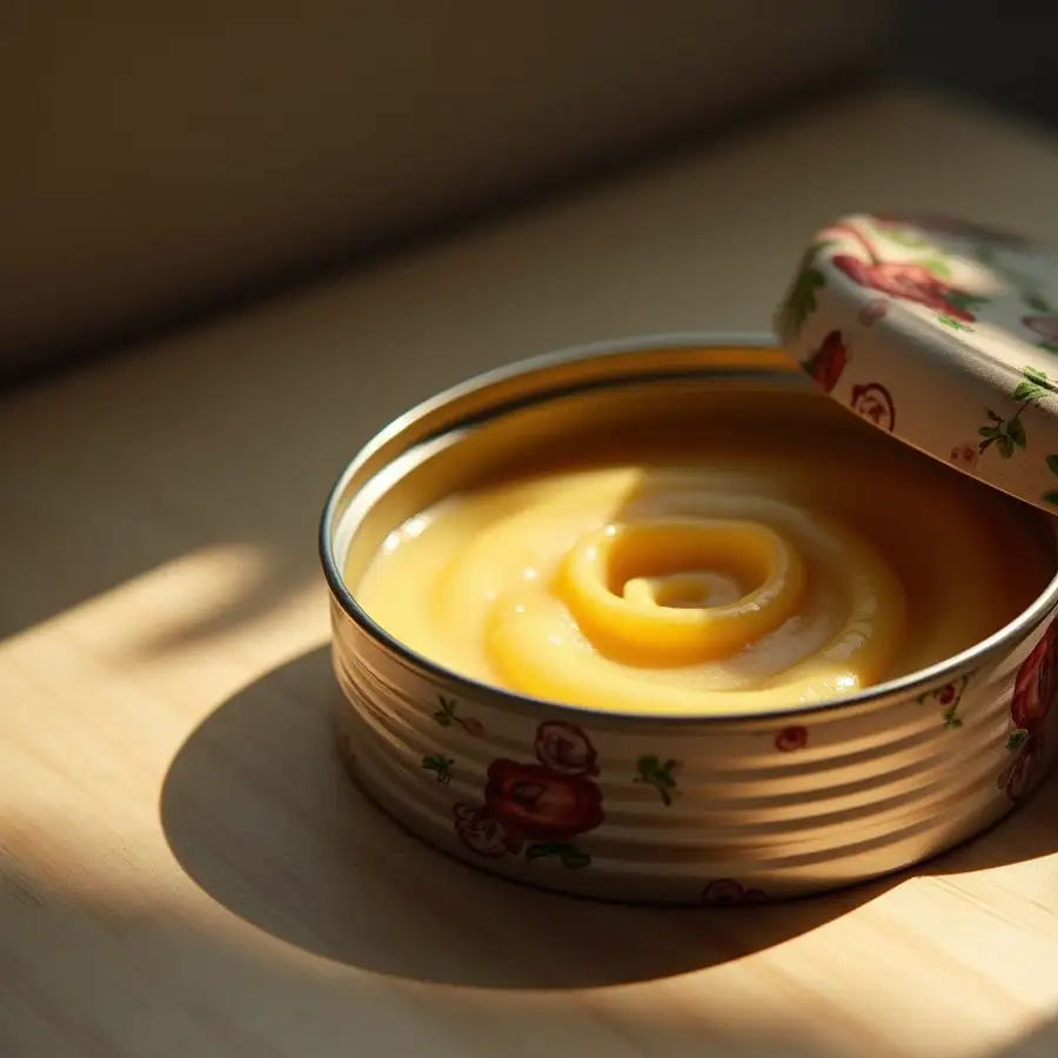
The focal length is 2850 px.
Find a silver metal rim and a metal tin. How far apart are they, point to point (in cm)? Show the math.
Silver metal rim: at (609, 716), depth ~ 31.2 cm
Metal tin: at (668, 764), depth ~ 31.6 cm
Difference in the image plane ~ 0.8 cm
Depth difference = 31.6 - 31.2 = 0.4 cm
Total distance = sqrt(difference in the image plane**2 + depth difference**2) = sqrt(0.8**2 + 0.4**2) = 0.9 cm
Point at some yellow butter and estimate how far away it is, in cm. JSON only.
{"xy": [710, 573], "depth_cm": 36.9}
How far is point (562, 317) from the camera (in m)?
0.466
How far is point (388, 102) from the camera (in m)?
0.473
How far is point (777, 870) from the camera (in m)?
0.330
